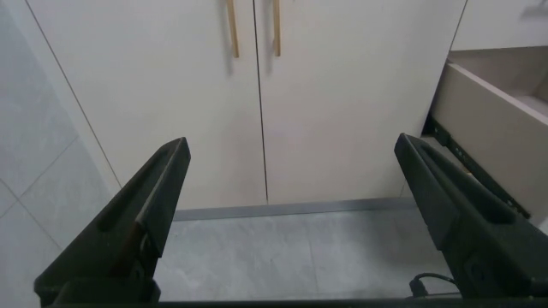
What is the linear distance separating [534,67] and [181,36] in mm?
819

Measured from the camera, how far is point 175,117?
2.161 feet

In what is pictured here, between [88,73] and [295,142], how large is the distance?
496 mm

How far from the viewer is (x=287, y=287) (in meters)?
0.798

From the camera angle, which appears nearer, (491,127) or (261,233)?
(491,127)

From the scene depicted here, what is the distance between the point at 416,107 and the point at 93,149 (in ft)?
2.689

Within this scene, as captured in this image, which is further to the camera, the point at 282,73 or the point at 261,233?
the point at 261,233

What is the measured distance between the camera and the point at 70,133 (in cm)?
63.0

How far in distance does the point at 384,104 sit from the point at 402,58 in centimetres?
11.6

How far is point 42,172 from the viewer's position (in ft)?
1.773

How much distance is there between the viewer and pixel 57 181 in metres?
0.579

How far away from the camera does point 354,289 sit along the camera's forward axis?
78.7cm

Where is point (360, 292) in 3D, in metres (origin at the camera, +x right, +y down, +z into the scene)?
(0.248, 0.382, 0.779)

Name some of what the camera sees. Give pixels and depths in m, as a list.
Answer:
- grey floor (283,257): 0.871 m

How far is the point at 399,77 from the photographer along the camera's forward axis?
63.8cm

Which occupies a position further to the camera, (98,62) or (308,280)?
(308,280)

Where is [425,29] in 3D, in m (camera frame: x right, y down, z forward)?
(0.319, -0.269, 0.574)

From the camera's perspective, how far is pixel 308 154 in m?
0.768
